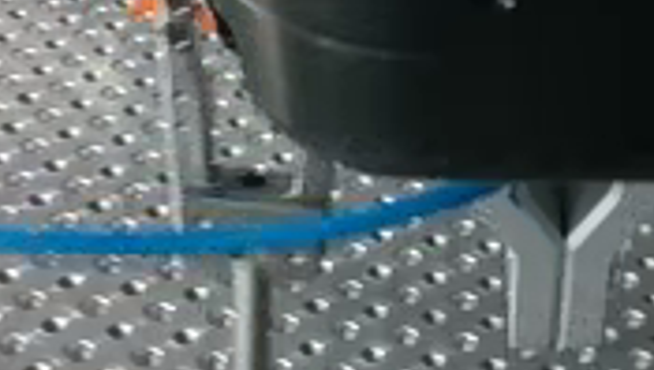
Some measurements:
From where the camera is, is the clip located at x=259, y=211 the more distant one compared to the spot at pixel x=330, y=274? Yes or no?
No.
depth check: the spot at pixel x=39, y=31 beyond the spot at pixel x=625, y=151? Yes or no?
Yes.
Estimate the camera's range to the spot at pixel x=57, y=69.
About 19.1 inches.
